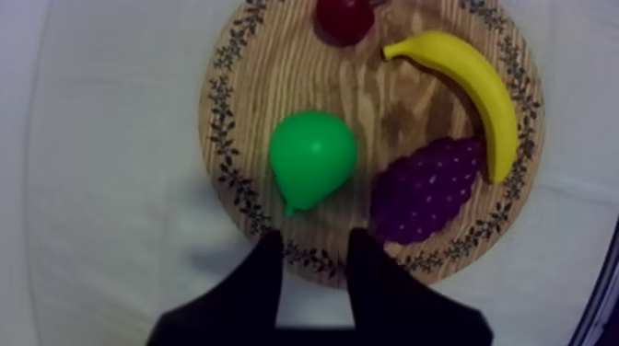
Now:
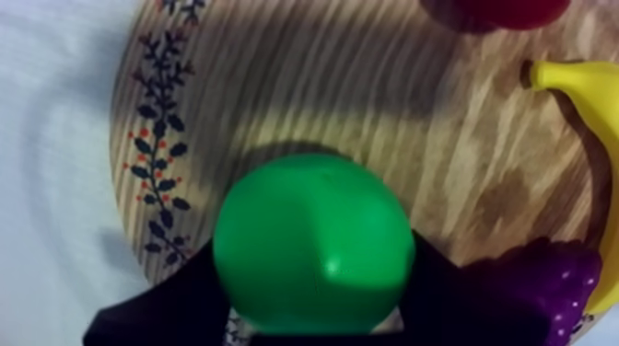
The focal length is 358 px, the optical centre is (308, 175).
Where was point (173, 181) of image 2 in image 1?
[230, 141]
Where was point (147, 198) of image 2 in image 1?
[218, 151]
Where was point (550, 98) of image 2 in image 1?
[403, 62]
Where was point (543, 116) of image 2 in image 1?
[403, 72]
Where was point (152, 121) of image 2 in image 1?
[218, 114]
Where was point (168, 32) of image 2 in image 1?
[220, 76]
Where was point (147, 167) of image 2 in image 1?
[217, 136]
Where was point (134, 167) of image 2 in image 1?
[211, 137]
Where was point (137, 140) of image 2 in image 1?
[212, 124]
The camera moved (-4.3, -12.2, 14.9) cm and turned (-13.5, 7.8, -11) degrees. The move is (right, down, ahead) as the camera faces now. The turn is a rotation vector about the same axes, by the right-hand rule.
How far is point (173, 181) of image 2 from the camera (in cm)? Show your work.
In image 1: (230, 141)
Lens distortion: too large to triangulate
Estimated depth ~ 14.0 cm
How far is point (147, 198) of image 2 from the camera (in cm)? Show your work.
In image 1: (218, 151)
Lens distortion: too large to triangulate
Estimated depth ~ 14.1 cm
